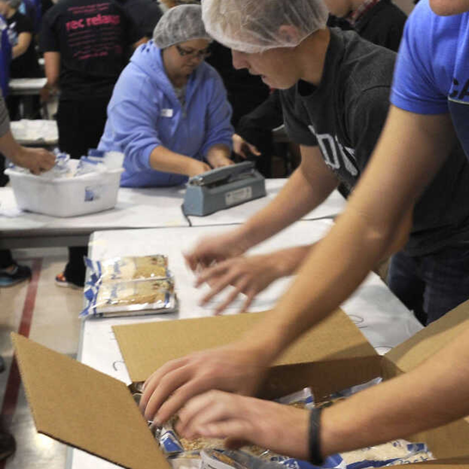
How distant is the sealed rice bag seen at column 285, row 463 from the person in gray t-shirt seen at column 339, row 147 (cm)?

Around 89 cm

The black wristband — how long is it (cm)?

Around 7 cm

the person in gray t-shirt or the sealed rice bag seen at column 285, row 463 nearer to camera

The sealed rice bag

